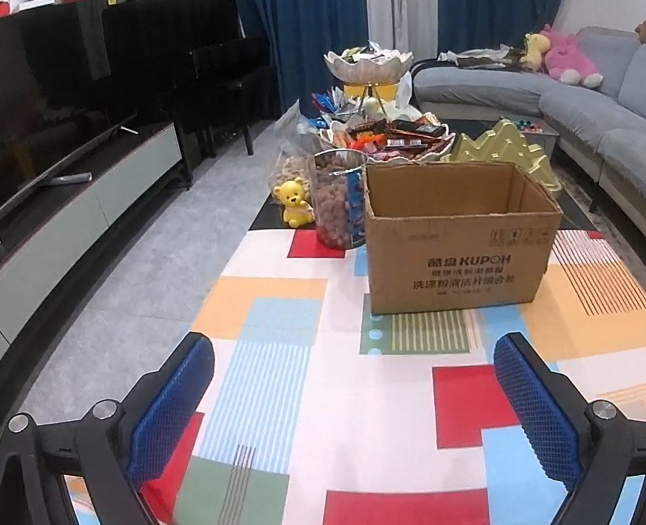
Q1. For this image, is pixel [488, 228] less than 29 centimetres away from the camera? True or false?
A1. false

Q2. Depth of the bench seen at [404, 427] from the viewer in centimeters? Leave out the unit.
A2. 33.4

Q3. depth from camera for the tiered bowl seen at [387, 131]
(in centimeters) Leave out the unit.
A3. 71.3

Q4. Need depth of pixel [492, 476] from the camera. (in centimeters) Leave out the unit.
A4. 27.1

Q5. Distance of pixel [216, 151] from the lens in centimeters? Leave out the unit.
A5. 232.1

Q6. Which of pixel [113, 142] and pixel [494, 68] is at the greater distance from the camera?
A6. pixel [494, 68]

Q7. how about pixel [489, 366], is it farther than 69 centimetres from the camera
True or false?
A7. false

